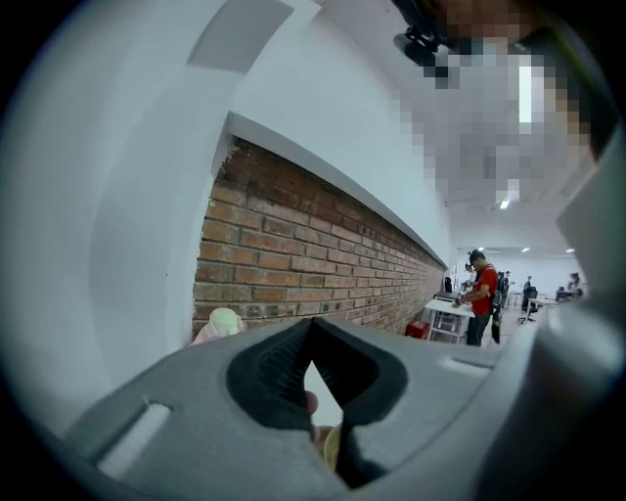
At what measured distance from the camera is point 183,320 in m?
0.259

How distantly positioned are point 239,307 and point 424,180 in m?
1.841

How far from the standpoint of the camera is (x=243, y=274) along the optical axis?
42.6 centimetres

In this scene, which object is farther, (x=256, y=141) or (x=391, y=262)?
(x=391, y=262)

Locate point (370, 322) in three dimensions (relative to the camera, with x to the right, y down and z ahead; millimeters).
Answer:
(381, 494, 890)

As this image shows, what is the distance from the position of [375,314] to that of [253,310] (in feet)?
2.705

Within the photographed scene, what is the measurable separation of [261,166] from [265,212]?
0.527 ft

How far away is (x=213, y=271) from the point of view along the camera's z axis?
1.225 feet

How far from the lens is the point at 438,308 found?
4.705ft

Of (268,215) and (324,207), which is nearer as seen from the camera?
(268,215)

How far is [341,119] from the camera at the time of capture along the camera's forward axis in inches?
17.63

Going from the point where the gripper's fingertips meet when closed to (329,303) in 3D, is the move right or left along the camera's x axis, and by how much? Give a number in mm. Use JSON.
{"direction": "right", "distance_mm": 66}

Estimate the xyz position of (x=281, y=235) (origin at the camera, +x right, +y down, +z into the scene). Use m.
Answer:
(-0.110, -0.046, 0.503)

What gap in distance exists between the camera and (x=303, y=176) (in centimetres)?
55.1

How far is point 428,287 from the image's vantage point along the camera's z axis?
213.0 centimetres

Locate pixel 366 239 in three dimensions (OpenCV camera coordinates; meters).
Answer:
(0.306, -0.054, 0.819)

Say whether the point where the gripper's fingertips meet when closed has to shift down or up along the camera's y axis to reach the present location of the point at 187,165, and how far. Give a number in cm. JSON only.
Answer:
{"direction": "up", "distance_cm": 19.0}

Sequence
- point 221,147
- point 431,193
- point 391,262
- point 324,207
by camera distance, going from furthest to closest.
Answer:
point 431,193, point 391,262, point 324,207, point 221,147

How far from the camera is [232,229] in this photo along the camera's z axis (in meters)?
0.404

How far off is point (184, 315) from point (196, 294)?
82 millimetres

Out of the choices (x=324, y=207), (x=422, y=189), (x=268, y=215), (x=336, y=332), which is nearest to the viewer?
(x=336, y=332)

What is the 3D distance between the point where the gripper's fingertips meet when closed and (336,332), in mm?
27

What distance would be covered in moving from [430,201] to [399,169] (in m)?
1.031

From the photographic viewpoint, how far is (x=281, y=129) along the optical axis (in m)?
0.320

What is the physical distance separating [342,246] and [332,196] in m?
0.239

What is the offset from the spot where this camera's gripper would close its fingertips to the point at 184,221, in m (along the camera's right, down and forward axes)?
(-0.259, -0.106, 0.122)

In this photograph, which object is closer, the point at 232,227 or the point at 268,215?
the point at 232,227
